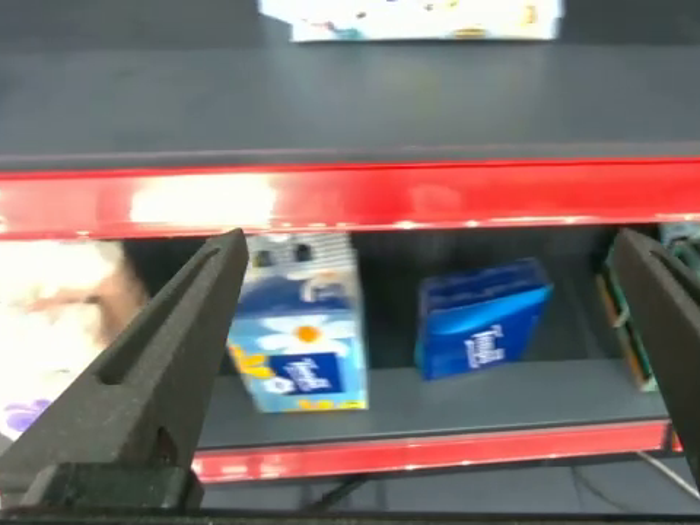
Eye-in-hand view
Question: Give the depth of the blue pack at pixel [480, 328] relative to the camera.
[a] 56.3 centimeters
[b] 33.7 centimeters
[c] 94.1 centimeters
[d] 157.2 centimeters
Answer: a

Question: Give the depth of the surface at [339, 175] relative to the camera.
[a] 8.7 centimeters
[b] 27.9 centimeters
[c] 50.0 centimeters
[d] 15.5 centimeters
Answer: b

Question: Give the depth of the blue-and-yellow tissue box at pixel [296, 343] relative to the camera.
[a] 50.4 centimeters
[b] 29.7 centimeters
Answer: a

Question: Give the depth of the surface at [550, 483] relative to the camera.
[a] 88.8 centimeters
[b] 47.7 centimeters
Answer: a

